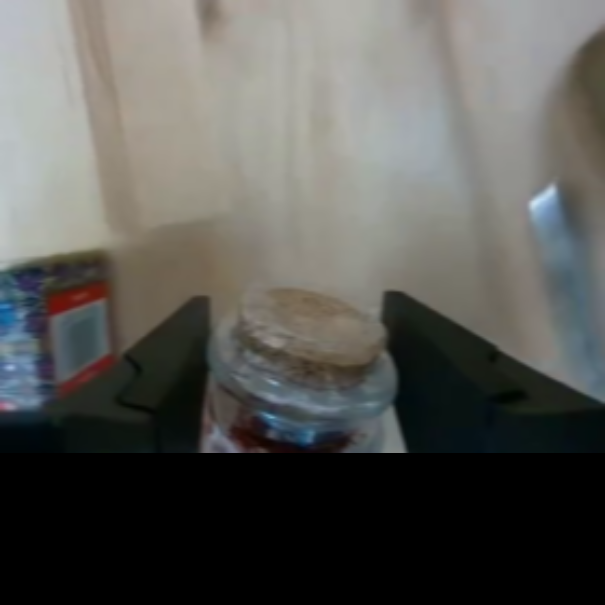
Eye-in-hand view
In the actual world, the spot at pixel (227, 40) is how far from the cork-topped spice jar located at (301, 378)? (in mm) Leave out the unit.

113

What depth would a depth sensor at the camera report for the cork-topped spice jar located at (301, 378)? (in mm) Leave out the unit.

79

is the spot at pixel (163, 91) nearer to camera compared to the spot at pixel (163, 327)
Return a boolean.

False

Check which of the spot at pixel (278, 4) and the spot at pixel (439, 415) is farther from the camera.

spot at pixel (278, 4)

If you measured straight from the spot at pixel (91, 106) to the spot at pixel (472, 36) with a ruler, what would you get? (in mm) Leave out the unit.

124

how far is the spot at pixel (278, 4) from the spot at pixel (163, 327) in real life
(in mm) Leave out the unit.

112

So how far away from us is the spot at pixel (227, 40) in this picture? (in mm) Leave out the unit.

148

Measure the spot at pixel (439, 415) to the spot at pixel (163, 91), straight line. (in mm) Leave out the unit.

125

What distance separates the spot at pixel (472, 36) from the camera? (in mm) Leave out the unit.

146

